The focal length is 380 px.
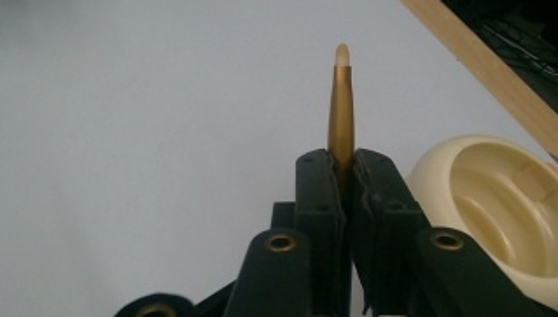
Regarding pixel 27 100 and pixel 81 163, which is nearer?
pixel 81 163

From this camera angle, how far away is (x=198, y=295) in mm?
233

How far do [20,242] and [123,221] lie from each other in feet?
0.182

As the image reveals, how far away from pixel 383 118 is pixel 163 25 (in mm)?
220

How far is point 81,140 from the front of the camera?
277 millimetres

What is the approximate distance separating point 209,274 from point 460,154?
6.62 inches

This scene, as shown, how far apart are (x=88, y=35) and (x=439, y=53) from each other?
354mm

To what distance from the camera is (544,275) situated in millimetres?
198

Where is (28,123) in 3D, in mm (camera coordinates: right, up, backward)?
(-174, 24, -278)

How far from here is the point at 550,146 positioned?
1.298ft

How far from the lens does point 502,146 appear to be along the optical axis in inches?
8.28

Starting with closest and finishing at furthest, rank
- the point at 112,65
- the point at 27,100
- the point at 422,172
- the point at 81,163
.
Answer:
the point at 422,172 → the point at 81,163 → the point at 27,100 → the point at 112,65

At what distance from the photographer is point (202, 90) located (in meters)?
0.322

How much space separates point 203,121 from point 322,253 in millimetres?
242

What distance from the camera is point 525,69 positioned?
1618mm

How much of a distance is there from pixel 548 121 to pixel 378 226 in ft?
1.491

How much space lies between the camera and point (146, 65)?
1.072 ft

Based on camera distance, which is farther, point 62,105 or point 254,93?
point 254,93

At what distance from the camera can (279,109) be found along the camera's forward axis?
32.5cm

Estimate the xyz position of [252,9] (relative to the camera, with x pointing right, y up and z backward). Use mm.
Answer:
(-26, 154, -395)

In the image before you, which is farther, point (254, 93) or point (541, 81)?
point (541, 81)

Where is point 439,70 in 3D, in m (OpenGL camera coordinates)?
(0.175, 0.095, -0.399)

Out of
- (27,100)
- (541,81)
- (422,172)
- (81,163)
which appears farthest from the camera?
(541,81)
